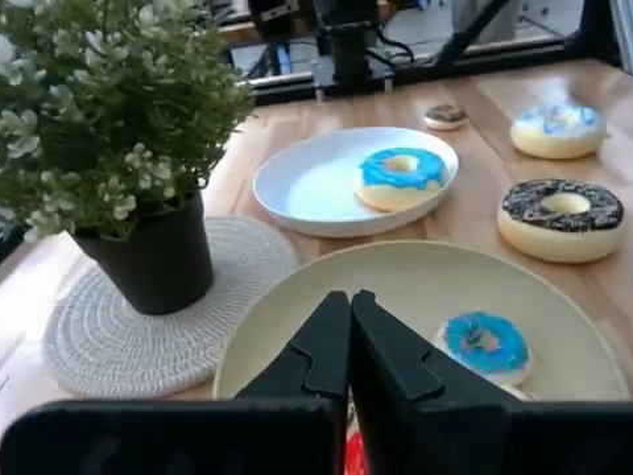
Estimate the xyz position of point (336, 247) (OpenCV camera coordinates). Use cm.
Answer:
(1.7, 0.8, 35.1)

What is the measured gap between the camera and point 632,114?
0.467m

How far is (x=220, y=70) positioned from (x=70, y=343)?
0.725 ft

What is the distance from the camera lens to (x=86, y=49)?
0.628ft

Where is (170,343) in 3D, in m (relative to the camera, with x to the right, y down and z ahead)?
(-0.099, 0.072, 0.288)

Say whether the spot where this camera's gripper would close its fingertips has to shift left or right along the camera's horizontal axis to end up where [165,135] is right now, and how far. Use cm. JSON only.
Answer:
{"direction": "left", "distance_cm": 8.4}

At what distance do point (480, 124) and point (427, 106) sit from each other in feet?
0.342

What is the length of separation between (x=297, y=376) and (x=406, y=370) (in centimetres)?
1.7

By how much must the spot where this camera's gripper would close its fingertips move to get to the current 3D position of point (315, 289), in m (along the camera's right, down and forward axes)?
(-0.010, 0.016, 0.184)

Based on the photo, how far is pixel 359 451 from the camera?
0.197 m

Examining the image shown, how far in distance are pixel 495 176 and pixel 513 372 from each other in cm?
23.6

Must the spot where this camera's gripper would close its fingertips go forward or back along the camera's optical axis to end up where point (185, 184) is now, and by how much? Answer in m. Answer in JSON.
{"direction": "forward", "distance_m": 0.125}

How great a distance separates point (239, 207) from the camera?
432mm

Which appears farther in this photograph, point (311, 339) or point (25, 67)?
point (25, 67)

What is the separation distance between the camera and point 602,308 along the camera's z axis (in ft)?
0.856

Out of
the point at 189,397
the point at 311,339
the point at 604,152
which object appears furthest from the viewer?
the point at 604,152

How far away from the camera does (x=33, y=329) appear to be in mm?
333

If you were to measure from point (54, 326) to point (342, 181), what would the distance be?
0.920 feet

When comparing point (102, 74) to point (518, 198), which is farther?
point (518, 198)

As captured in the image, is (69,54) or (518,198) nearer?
(69,54)

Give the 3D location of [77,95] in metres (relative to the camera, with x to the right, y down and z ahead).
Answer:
(-0.110, -0.065, 0.195)

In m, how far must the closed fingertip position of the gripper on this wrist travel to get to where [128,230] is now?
0.161

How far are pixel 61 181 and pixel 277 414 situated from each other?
0.637ft

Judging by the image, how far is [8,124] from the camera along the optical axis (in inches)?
7.13

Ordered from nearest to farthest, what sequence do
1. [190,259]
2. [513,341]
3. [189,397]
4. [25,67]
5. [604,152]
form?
[25,67] → [513,341] → [189,397] → [190,259] → [604,152]

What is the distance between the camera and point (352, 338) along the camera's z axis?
8.3cm

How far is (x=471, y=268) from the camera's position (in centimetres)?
27.8
